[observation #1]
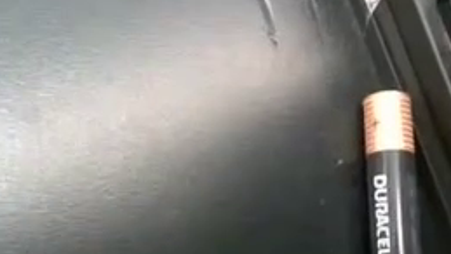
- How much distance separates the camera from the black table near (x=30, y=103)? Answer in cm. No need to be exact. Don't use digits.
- Nine centimetres
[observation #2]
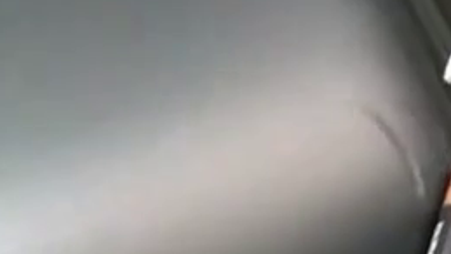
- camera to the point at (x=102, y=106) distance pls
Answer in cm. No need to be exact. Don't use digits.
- Twelve centimetres
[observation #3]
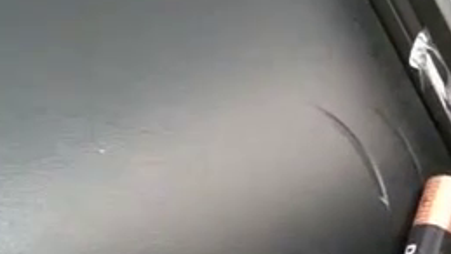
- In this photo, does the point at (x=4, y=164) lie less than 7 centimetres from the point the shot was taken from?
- Nope
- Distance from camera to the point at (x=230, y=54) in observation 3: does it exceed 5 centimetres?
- Yep
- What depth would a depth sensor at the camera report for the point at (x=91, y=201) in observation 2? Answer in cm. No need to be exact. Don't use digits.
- Eleven centimetres
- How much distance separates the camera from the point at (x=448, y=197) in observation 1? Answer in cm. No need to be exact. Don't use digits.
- Eleven centimetres
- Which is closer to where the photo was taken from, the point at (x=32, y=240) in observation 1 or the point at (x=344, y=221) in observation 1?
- The point at (x=32, y=240) in observation 1
